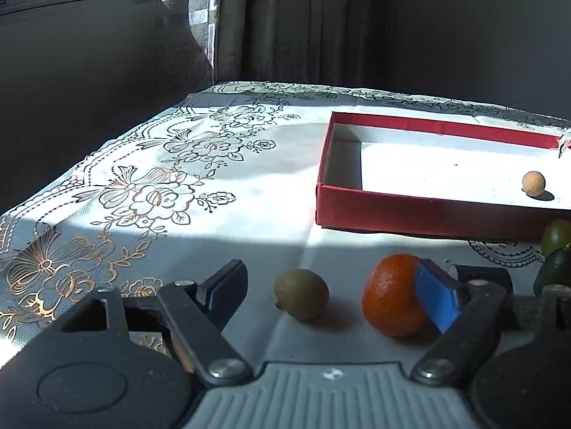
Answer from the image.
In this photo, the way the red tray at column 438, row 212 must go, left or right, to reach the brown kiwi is left.
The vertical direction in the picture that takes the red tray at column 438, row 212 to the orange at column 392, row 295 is down.
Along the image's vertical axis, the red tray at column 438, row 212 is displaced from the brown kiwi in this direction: up.
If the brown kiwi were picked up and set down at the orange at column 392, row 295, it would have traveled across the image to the right.
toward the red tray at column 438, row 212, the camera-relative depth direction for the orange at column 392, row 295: farther
